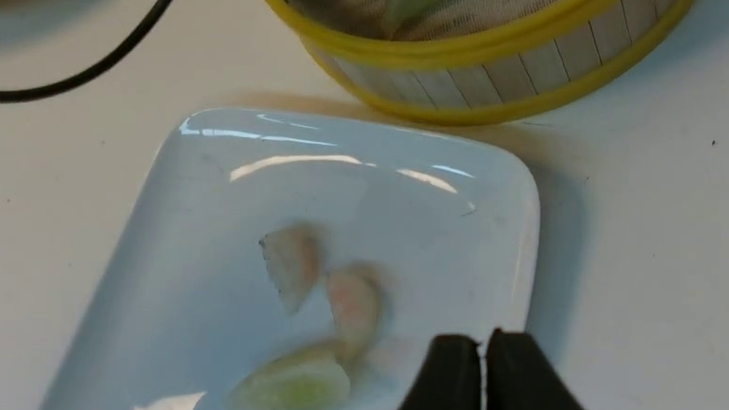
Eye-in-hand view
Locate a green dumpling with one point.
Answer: (x=295, y=387)
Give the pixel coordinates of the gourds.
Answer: not in frame
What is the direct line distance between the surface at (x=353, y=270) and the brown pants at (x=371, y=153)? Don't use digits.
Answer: not found
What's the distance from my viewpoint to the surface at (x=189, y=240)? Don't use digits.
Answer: nineteen inches
